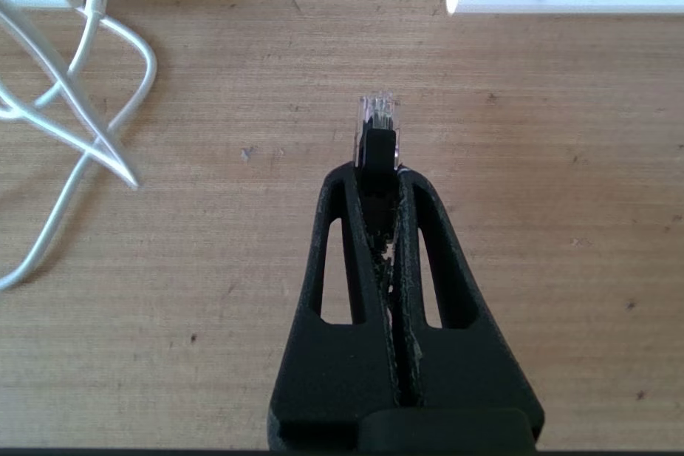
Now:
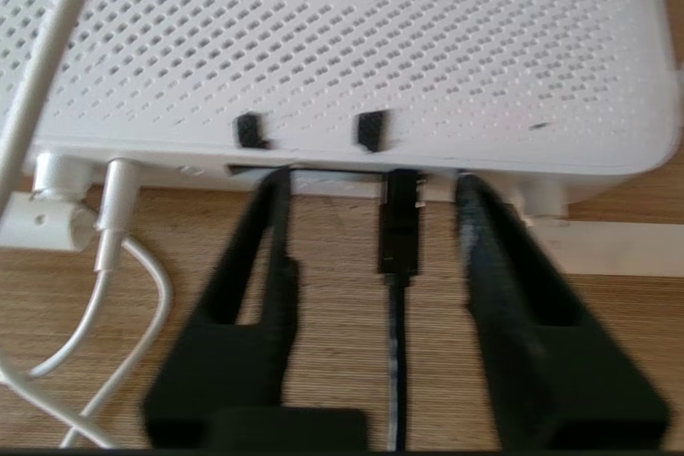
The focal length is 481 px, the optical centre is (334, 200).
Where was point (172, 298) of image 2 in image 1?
[156, 70]
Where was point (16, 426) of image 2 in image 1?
[25, 178]
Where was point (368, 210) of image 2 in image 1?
out of view
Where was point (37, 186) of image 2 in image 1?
out of view
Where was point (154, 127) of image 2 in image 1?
out of view
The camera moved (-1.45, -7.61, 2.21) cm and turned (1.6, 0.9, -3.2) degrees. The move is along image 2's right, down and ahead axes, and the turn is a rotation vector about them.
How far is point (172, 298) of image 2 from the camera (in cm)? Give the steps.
In image 1: (156, 70)
Lens distortion: small
With the camera's turn undone = (156, 70) rotated by (-1.6, -0.9, 3.2) degrees = (156, 74)
Shift in y = 74 − 298 = -224 px
Pixels from centre = 74 − 200 = -126 px
Depth = (focal length × move down − pixels from centre × move ahead) / shift = (481 × (-7.61) − (-126) × 2.21) / (-224) = (-3660.41 − (-278.46)) / (-224) = -3381.95 / (-224) = 15.1 cm
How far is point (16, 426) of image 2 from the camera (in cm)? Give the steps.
In image 1: (25, 178)
Lens distortion: small
With the camera's turn undone = (25, 178) rotated by (-1.6, -0.9, 3.2) degrees = (16, 174)
Shift in y = 174 − 426 = -252 px
Pixels from centre = 174 − 200 = -26 px
Depth = (focal length × move down − pixels from centre × move ahead) / shift = (481 × (-7.61) − (-26) × 2.21) / (-252) = (-3660.41 − (-57.46)) / (-252) = -3602.95 / (-252) = 14.3 cm
